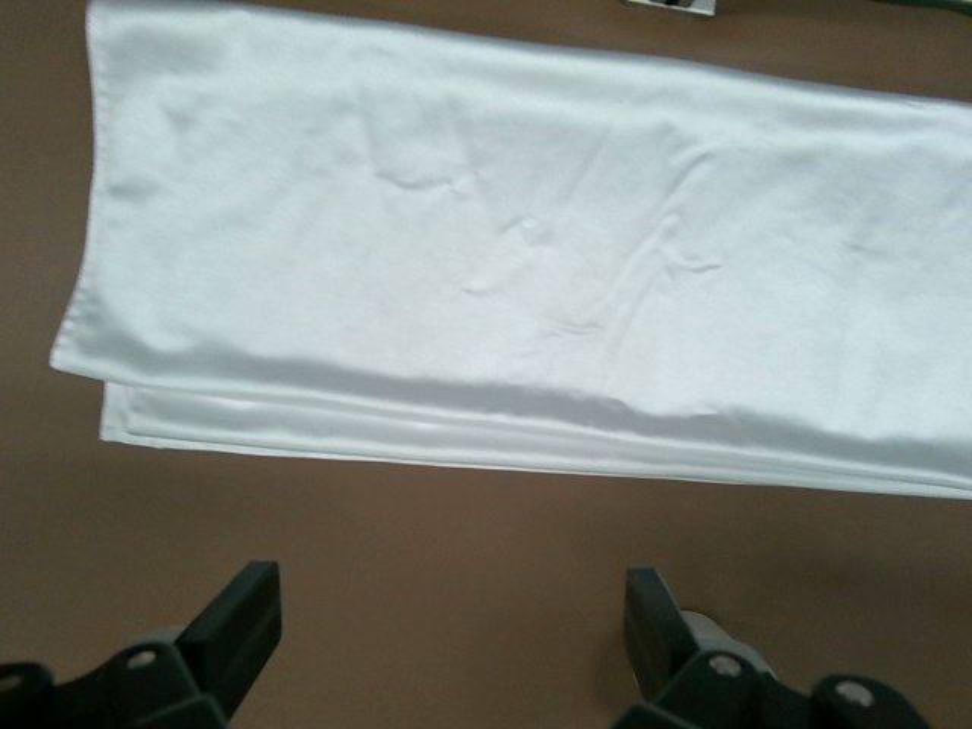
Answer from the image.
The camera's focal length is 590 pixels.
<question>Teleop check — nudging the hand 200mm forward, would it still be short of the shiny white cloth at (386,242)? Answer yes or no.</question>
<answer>Yes</answer>
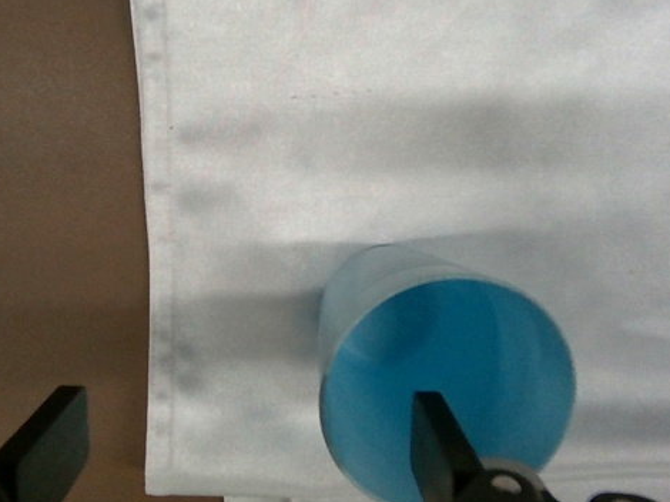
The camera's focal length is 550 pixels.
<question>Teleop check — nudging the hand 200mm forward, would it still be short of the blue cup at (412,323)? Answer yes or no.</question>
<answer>No</answer>
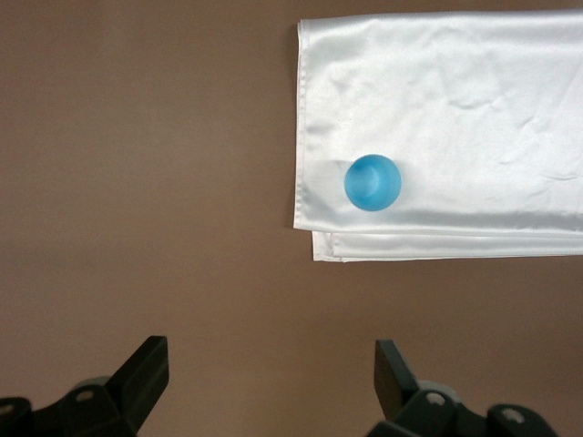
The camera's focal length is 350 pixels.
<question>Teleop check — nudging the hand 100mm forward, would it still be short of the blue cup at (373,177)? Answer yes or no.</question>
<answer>Yes</answer>
